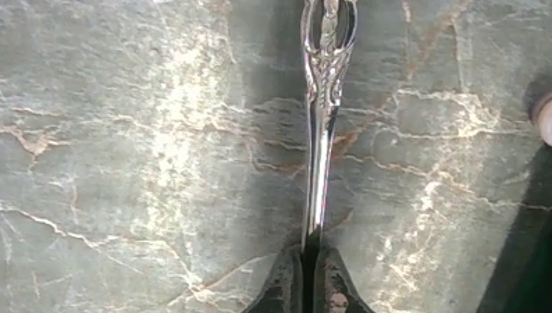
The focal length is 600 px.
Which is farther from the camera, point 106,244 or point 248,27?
point 106,244

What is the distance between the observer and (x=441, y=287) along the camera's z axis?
151mm

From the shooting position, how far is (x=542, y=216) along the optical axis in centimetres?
14.1

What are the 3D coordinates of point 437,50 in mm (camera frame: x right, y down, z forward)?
(34, -22, 127)

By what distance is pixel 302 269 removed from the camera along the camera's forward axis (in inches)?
5.21

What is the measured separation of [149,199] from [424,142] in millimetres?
66

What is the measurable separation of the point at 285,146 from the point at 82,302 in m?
0.070

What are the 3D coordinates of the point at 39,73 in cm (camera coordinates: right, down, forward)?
(-5.1, -1.8, 13.5)

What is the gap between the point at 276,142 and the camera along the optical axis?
0.137 meters

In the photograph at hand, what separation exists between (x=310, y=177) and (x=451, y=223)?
0.037 m

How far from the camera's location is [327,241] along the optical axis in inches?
5.78

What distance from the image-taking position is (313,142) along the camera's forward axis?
13.5 centimetres

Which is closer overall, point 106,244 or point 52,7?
point 52,7

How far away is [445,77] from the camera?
5.07 inches

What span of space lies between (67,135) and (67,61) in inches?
0.68

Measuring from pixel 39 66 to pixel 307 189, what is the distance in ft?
0.211

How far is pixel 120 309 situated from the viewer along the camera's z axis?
15.9cm

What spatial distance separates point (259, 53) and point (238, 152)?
0.077 ft

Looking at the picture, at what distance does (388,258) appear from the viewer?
148 millimetres

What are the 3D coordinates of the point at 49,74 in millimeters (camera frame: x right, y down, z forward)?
(-49, -18, 134)
